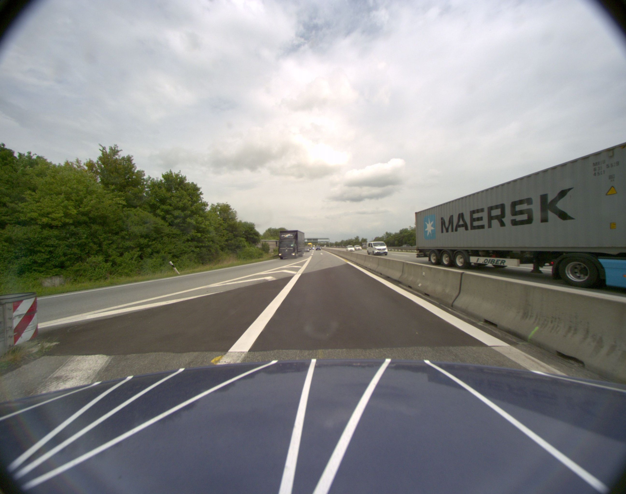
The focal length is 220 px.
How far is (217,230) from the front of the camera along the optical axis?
28.4m

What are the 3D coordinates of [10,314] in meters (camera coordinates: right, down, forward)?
(-4.62, 0.98, 3.34)

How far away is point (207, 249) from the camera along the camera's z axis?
922 inches

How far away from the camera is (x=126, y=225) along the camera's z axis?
15.7m

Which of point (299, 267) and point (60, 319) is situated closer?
point (60, 319)

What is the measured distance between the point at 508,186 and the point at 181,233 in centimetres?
2320

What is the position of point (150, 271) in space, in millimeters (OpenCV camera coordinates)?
(-12085, 1586, 16220)

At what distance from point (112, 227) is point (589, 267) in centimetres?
2344

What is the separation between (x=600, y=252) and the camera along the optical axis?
615 cm

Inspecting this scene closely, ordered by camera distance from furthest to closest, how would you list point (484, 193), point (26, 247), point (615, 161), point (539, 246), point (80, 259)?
point (80, 259) > point (26, 247) > point (484, 193) > point (539, 246) > point (615, 161)

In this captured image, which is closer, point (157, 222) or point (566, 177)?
point (566, 177)

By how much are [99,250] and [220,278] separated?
8.81 metres

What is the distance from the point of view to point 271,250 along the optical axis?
43.4 metres

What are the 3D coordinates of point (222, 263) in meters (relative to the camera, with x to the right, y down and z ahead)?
(-9.86, 1.52, 23.66)

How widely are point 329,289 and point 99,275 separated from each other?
14.5m

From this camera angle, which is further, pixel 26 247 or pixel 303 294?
pixel 26 247

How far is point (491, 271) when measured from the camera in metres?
11.4

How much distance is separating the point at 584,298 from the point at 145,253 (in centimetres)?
2296

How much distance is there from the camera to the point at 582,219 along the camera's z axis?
7084 mm

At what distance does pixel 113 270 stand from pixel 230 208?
1806 cm

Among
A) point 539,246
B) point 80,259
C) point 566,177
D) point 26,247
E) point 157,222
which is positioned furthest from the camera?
point 157,222

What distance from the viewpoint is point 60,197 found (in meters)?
13.2

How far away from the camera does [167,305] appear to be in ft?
22.2
